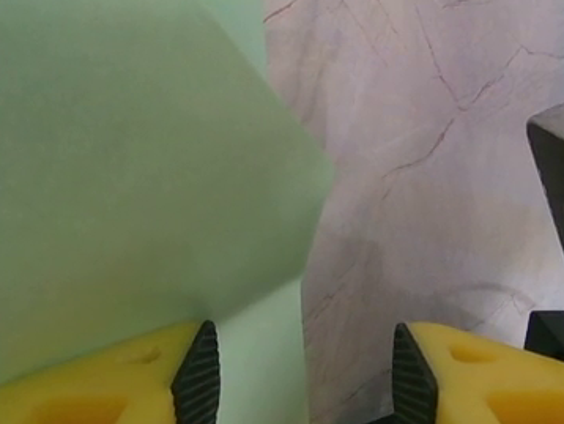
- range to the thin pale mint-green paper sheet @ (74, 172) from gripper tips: 4 cm
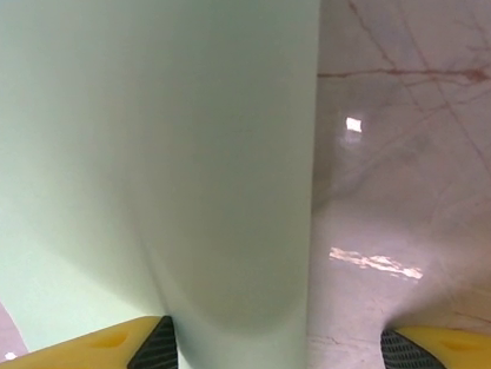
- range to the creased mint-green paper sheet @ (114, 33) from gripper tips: 7 cm
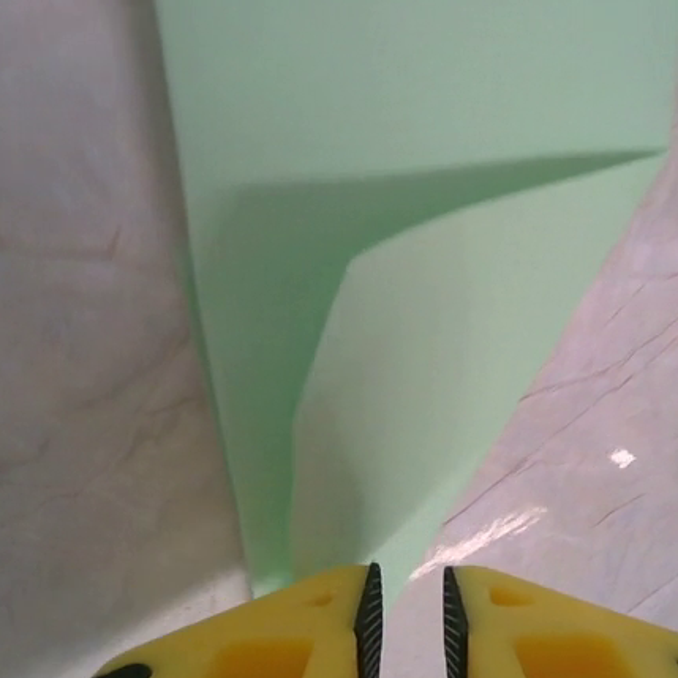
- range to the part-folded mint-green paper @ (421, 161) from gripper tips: 7 cm
